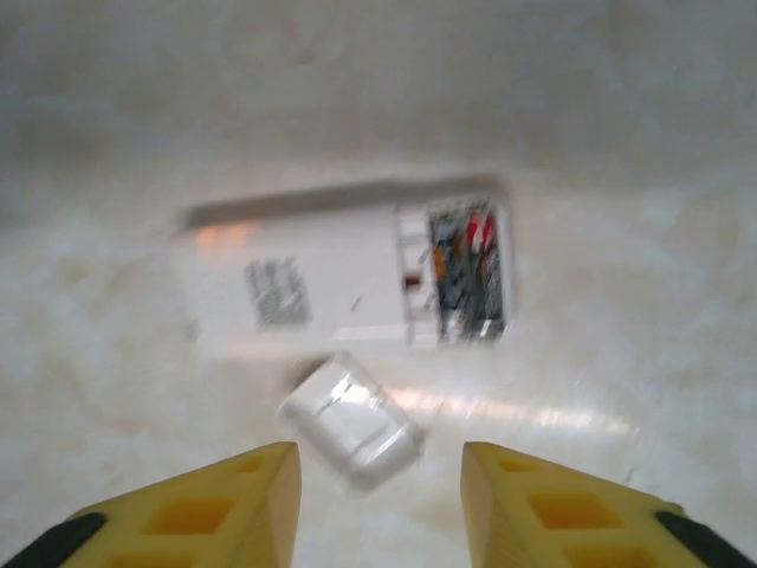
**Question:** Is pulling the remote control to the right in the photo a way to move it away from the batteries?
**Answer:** no

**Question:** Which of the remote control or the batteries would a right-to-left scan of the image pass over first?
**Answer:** the batteries

